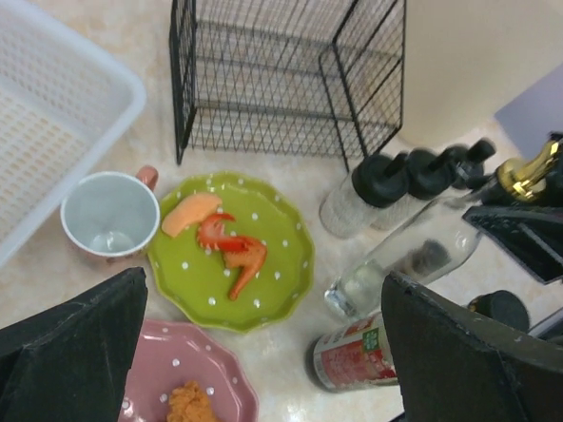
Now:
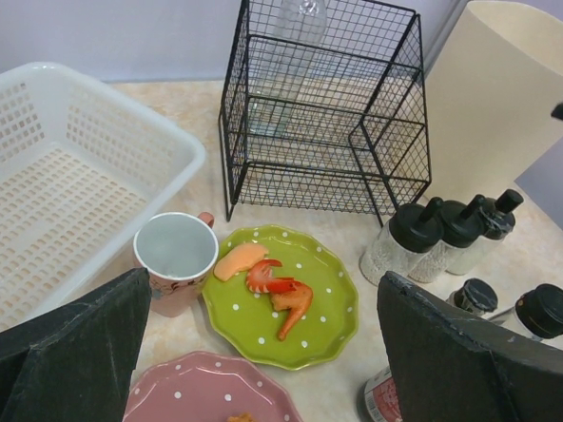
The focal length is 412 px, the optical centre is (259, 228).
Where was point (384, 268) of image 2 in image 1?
[345, 219]
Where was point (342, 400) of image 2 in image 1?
[292, 357]
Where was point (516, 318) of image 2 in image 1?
hidden
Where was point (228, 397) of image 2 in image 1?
[176, 362]
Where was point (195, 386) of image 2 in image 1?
[141, 353]
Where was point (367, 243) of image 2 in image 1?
[330, 189]
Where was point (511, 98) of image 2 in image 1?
[500, 33]
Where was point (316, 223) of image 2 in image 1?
[276, 165]
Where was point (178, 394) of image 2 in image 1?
hidden
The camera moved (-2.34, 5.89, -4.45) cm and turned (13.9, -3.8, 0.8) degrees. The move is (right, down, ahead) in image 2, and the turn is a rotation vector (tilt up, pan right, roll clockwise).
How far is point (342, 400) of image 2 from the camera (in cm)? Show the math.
In image 1: (292, 357)
Lens distortion: small
Without the rotation = (292, 357) rotated by (-13.9, 3.8, -0.8) degrees = (328, 479)
Shift in y = 479 - 400 = 79 px
Pixels from centre = 479 - 228 = 251 px
Depth = (focal length * move down - pixels from centre * move ahead) / shift = (412 * 5.89 - 251 * (-4.45)) / 79 = (2426.68 - (-1116.95)) / 79 = 3543.63 / 79 = 44.9 cm
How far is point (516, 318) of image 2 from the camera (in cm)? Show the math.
In image 1: hidden, so can't triangulate
Estimated depth ≈ 27.7 cm
